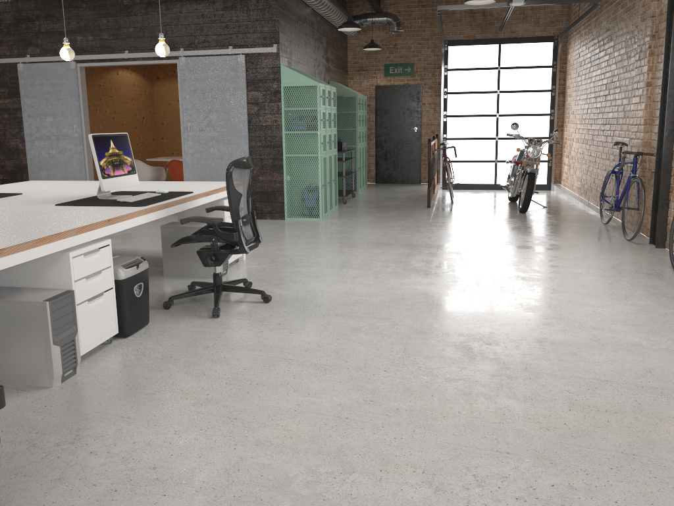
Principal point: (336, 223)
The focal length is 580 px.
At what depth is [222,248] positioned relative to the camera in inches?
166

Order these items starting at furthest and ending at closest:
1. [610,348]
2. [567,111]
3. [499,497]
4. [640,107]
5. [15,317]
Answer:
[567,111] > [640,107] > [610,348] > [15,317] > [499,497]

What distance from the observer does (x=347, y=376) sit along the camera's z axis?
120 inches

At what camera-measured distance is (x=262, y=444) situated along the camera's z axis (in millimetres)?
2419

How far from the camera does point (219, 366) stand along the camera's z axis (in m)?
3.21

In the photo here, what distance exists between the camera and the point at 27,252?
2799 mm

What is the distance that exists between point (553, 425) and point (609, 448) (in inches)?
9.6

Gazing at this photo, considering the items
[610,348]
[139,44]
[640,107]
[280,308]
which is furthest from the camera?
[139,44]

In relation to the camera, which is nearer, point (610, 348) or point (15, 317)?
point (15, 317)

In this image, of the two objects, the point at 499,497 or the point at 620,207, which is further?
the point at 620,207

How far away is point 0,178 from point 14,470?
7854 millimetres

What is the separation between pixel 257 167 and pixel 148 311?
438 cm

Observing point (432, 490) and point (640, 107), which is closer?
point (432, 490)

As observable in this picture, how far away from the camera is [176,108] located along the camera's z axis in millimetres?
13477

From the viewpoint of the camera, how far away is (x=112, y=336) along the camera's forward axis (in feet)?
12.0

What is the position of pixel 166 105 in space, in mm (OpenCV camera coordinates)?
(-3943, -2725, 13511)

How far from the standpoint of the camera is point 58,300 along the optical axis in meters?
2.98

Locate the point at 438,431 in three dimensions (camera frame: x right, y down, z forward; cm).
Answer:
(44, 89, 250)

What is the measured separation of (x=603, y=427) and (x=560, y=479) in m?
0.49

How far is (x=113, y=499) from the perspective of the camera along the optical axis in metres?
2.08

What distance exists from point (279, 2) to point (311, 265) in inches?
158

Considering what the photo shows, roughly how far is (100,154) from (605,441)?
3609mm

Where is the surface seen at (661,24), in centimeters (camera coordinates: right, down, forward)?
(346, -212, 621)
